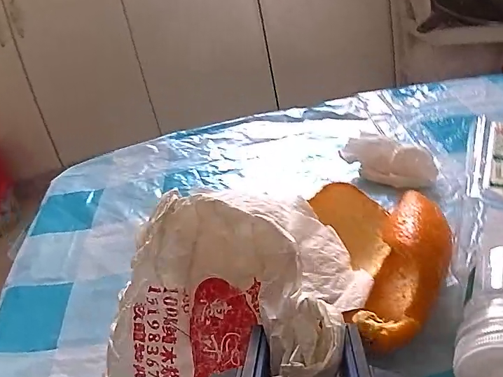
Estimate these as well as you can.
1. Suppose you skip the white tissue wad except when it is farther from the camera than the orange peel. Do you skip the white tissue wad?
no
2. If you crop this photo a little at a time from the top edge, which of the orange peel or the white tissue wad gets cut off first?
the white tissue wad
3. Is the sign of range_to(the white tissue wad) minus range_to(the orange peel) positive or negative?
positive
